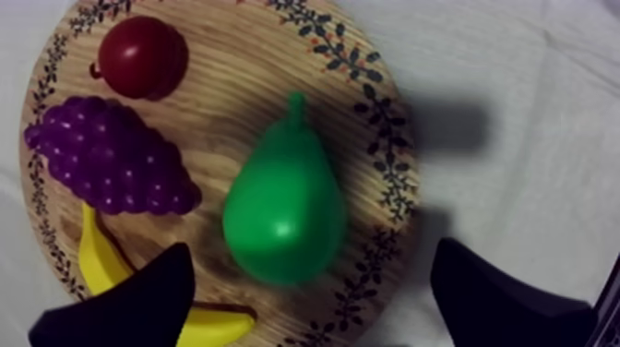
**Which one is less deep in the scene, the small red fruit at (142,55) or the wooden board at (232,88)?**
The small red fruit

